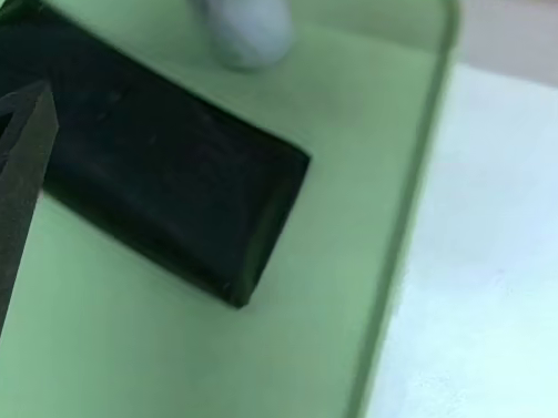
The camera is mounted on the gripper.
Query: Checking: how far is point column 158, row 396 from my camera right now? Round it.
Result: Around 31 centimeters.
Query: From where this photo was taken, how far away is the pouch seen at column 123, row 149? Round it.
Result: Around 29 centimeters.
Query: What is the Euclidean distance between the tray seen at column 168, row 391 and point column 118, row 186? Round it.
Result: Around 9 centimeters.
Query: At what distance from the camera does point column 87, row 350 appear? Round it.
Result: Around 32 centimeters.
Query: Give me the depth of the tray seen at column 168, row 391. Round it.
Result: Around 31 centimeters.
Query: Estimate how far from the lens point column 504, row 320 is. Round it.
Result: Around 31 centimeters.
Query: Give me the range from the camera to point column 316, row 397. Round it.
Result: Around 31 centimeters.
